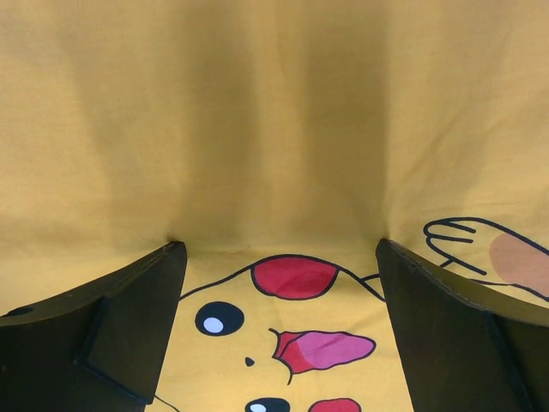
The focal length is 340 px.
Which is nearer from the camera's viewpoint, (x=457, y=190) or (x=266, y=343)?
(x=457, y=190)

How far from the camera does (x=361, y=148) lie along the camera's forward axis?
11.8 cm

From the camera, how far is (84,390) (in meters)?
0.076

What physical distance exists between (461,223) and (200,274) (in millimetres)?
111

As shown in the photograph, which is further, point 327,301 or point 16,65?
point 327,301

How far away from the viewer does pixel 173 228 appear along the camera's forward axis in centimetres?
13.7

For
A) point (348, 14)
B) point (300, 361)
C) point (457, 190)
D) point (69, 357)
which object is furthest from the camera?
point (300, 361)

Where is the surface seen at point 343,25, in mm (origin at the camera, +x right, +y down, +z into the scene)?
(19, -54, 99)

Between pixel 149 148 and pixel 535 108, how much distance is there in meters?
0.132

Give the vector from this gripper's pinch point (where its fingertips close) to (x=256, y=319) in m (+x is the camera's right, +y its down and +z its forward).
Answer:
(-0.012, 0.036, 0.013)

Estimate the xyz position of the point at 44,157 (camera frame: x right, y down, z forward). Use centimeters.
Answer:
(-8.7, -1.8, 12.2)

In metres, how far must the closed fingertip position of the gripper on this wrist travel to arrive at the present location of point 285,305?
0.029

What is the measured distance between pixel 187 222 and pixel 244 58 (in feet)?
0.218

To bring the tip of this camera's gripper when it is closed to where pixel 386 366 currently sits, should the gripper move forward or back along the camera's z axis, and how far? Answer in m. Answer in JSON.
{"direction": "forward", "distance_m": 0.029}

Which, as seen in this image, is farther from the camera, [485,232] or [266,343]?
[266,343]

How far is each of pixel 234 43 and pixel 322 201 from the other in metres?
0.063

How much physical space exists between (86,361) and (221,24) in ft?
0.317

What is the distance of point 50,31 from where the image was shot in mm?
101

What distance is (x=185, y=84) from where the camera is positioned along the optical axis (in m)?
0.108

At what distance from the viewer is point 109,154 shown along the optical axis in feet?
0.397

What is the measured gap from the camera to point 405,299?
4.56 inches

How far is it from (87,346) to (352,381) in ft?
0.506

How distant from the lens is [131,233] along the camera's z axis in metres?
0.139

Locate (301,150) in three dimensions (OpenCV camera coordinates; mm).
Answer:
(8, -20, 119)

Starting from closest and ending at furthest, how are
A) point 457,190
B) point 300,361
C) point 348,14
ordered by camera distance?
point 348,14 → point 457,190 → point 300,361

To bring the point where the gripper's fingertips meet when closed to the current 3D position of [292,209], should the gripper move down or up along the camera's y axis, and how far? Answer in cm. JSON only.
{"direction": "up", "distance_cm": 1.8}

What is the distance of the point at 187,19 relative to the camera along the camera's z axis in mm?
99
